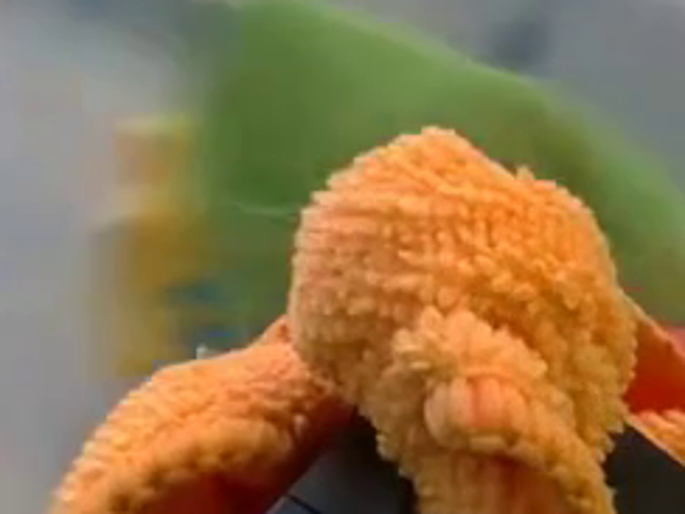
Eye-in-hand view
### need distance the orange towel at <467, 360> to pixel <40, 228>
In cm, please. Use a full sentence.
In the real scene, the orange towel at <467, 360> and pixel <40, 228> are separated by 28.9 cm, point to point.

### In terms of depth, which comes first from the camera: pixel <40, 228> or pixel <355, 195>? Use a full sentence.
Looking at pixel <40, 228> and pixel <355, 195>, what sits nearer the lens is pixel <355, 195>.

### Okay, pixel <7, 231> versus pixel <557, 338>: which one's closer to the camera? Use a full sentence.
In this photo, of pixel <7, 231> and pixel <557, 338>, the one closer to the camera is pixel <557, 338>.

### How far does the orange towel at <467, 360> lie from the point of view of this shot? In cm, please. Use a full sentence.
In camera coordinates, the orange towel at <467, 360> has a depth of 7.7 cm.

### Quick one: pixel <315, 476> or pixel <663, 74>, which is farther out from the camera? Use a full sentence.
Of pixel <663, 74> and pixel <315, 476>, the more distant from the viewpoint is pixel <663, 74>.

### If you stretched a string from pixel <7, 231> straight to pixel <355, 195>, how long would it be? In cm, please. Use a full sentence.
Measured point to point, pixel <7, 231> and pixel <355, 195> are 27.6 cm apart.

